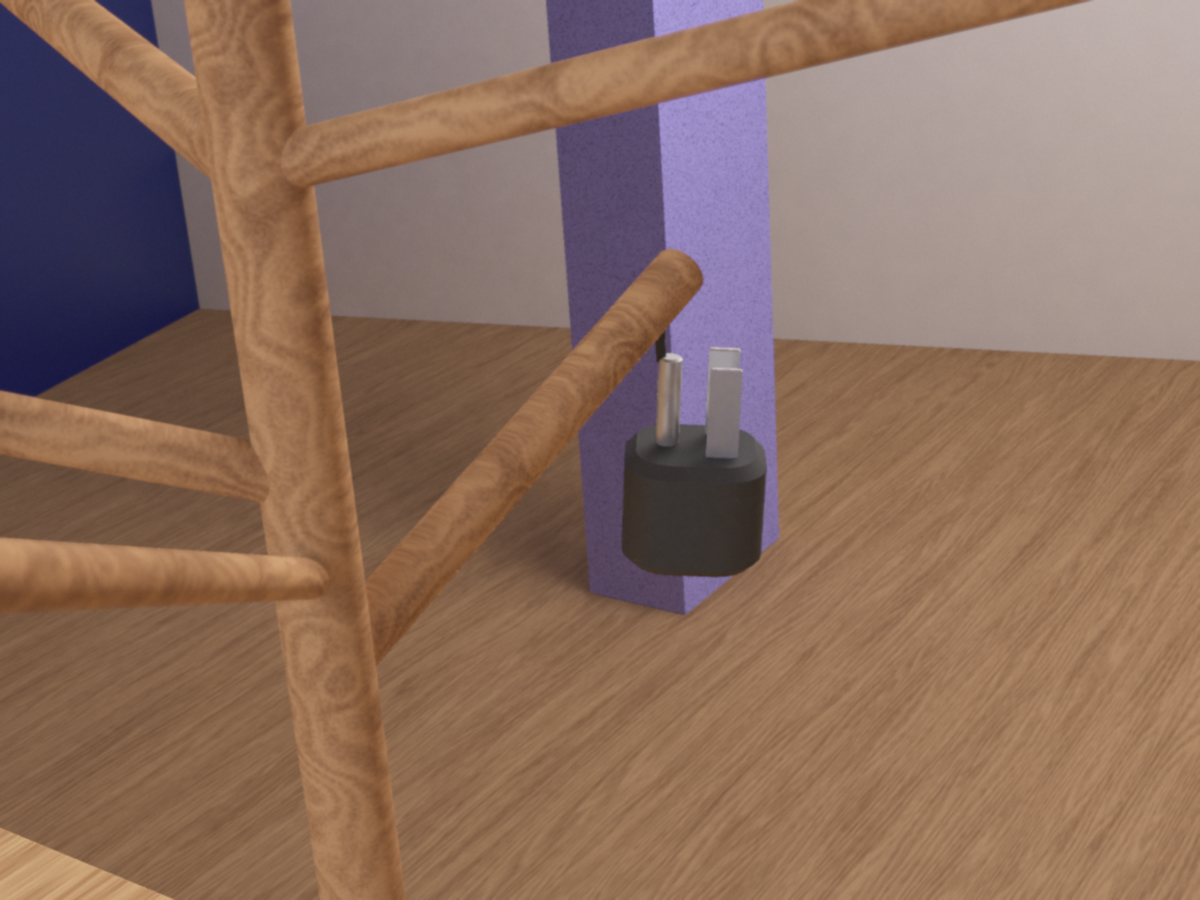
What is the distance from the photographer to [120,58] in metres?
0.279

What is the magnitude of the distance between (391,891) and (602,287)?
2.145 m

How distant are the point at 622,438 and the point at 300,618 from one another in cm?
222.1

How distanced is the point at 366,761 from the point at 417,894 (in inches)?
68.39

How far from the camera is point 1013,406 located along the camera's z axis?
3256mm

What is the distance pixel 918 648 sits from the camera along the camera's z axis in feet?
7.896

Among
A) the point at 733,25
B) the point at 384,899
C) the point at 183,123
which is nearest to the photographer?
the point at 733,25

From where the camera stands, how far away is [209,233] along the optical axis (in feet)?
13.618

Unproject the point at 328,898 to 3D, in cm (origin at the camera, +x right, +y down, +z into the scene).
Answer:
(-4.6, 7.7, 29.3)

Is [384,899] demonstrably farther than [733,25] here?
Yes

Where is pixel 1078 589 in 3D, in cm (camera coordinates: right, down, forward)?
(70.9, 20.7, 254.1)

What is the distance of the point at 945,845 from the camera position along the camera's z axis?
1.972 meters

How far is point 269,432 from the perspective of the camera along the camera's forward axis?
0.853ft

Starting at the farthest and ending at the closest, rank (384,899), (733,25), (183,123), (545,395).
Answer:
(545,395) > (384,899) > (183,123) > (733,25)

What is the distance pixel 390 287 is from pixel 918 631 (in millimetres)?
1946

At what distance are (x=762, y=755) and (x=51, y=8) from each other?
76.98 inches

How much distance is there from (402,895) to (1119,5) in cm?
323.7

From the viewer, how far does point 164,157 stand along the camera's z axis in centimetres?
406.0

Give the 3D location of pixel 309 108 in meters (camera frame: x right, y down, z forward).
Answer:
(-0.665, -0.782, 3.927)

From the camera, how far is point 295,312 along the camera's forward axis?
0.831 feet

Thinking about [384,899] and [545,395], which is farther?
[545,395]

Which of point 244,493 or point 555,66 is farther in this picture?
point 244,493

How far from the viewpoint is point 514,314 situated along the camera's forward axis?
393.6 cm
